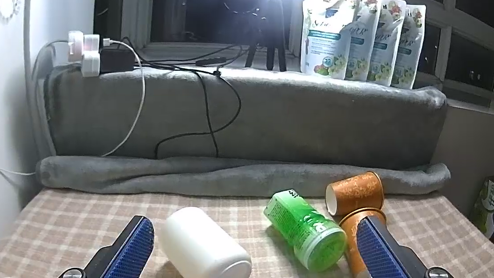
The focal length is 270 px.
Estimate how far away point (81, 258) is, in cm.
28.3
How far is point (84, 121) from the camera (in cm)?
43.4
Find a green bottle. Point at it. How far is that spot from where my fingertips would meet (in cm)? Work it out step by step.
Where the fingertips would meet: pixel (255, 214), depth ≈ 13.1 cm
Green bottle: pixel (316, 239), depth ≈ 29.8 cm
Ahead = object depth - fingertip depth = 29.8 - 13.1 = 16.7 cm
Right of the fingertips ≈ 7.0 cm
Down from the fingertips ≈ 7.7 cm
Straight-line distance = √(ahead² + right² + down²) = √(16.7² + 7.0² + 7.7²) = 19.7 cm
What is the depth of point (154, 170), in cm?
44.8
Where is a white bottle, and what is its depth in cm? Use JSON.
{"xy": [202, 251], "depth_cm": 25.7}
